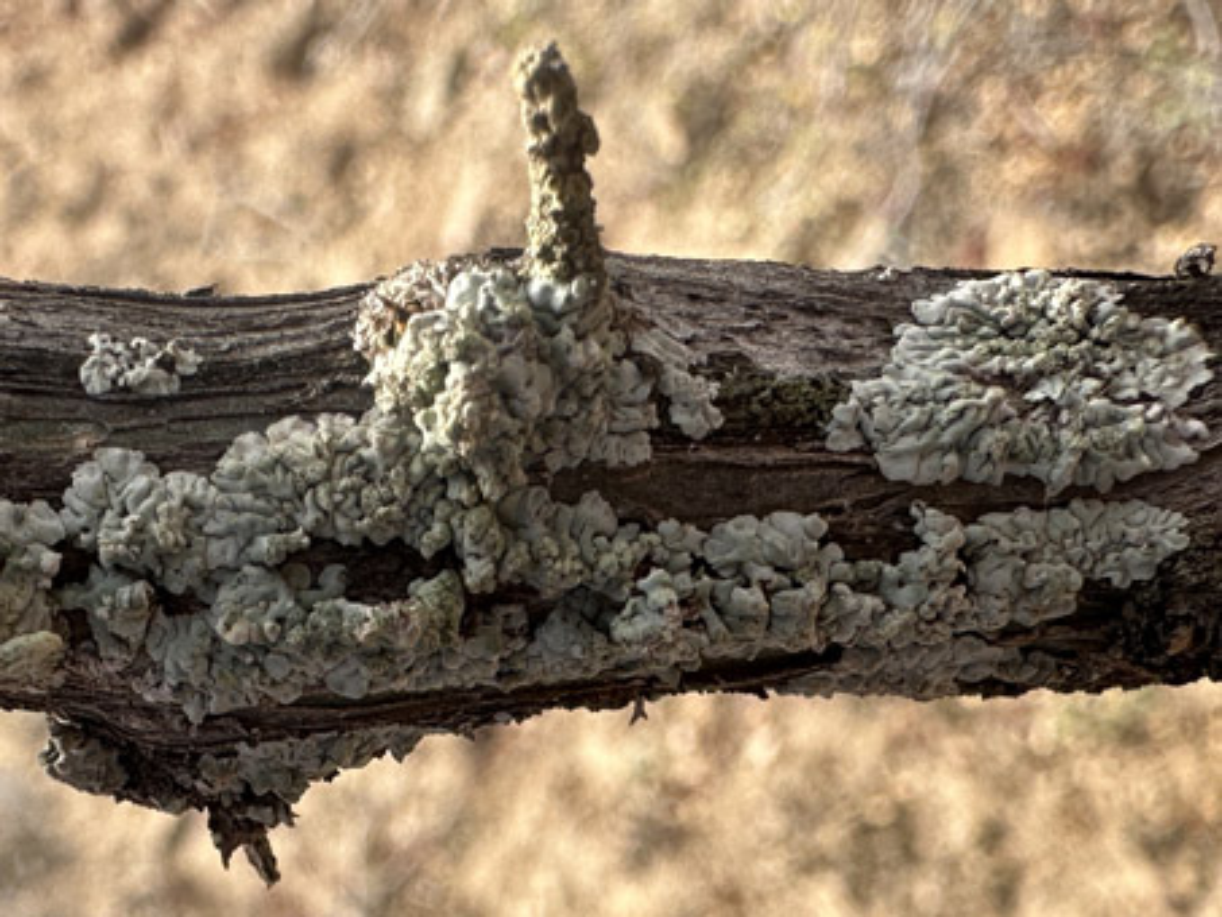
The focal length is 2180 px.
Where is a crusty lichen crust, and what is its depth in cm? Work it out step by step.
Pixel: (1029, 389)
Edges: (834, 411), (1212, 376)
Size in the image = sqrt((1212 - 834)^2 + (411 - 376)^2) = 380 px
Actual size: about 2.8 cm
Distance from the camera = focal length * actual size / size in the image = 2180 * 2.8 / 380 = 16.1 cm
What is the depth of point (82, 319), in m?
0.15
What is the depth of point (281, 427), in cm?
14.7
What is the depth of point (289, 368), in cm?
15.1
